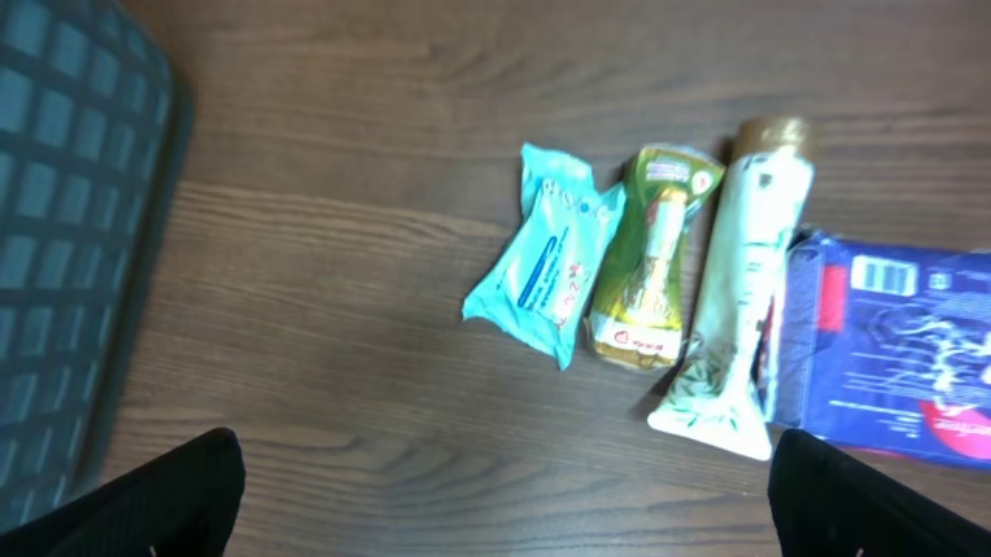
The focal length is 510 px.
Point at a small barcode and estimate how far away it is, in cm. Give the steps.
Pixel: (878, 276)
Endpoints: (851, 271), (916, 280)
Apparent size = √((916 - 851)² + (280 - 271)²) = 66 px
Physical size ≈ 3.6 cm
Depth = focal length · physical size / apparent size = 510 · 3.6 / 66 = 27.8 cm
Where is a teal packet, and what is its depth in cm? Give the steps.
Pixel: (531, 293)
Endpoints: (515, 337), (581, 161)
Apparent size = √((581 - 515)² + (337 - 161)²) = 188 px
Physical size ≈ 12.4 cm
Depth = focal length · physical size / apparent size = 510 · 12.4 / 188 = 33.6 cm
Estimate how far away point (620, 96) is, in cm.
35.5
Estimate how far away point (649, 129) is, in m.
0.35
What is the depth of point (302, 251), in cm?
36.0
